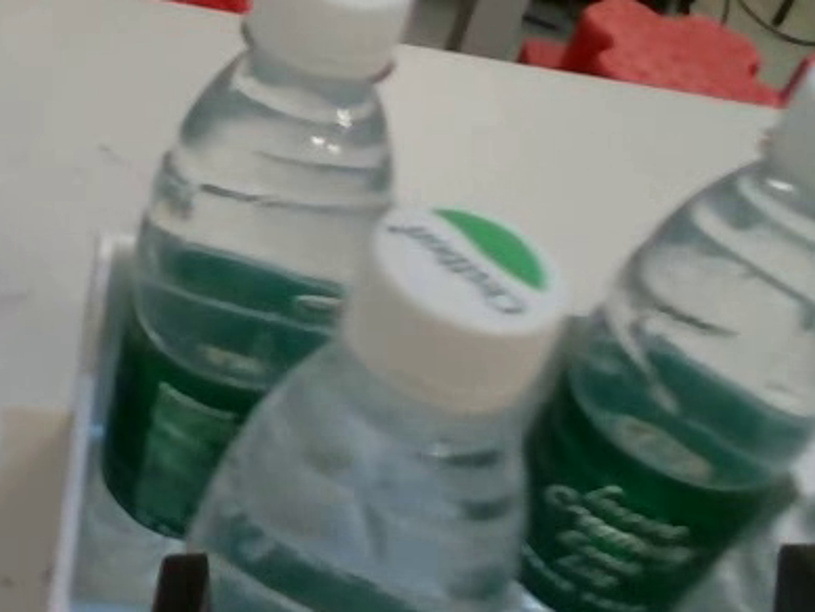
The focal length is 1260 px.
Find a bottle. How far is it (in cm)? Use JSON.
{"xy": [359, 527], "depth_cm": 20.0}
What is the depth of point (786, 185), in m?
0.263
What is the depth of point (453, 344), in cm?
17.9
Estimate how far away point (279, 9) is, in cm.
24.4
